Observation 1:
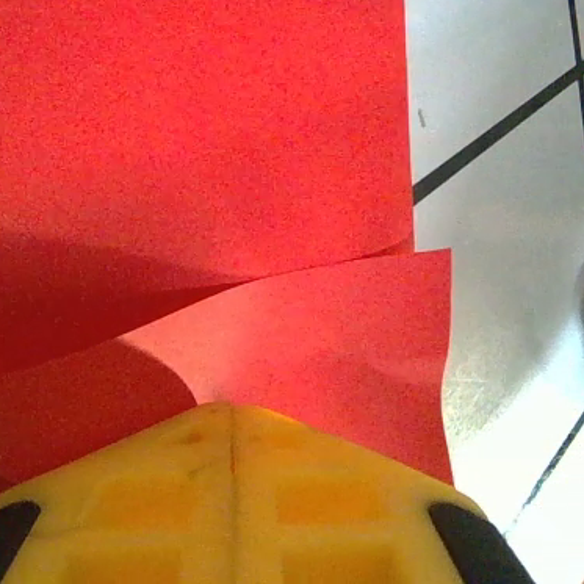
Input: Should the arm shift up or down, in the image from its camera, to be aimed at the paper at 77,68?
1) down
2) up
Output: 2)
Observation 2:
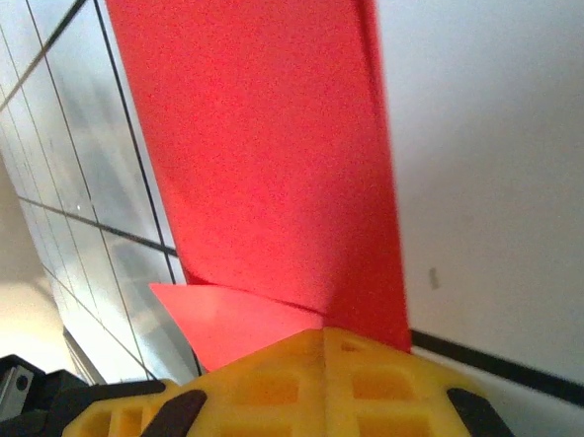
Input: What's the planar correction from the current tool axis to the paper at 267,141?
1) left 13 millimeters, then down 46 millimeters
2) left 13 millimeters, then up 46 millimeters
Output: 2)
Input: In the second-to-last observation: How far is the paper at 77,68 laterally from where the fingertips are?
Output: Left 18 millimeters.
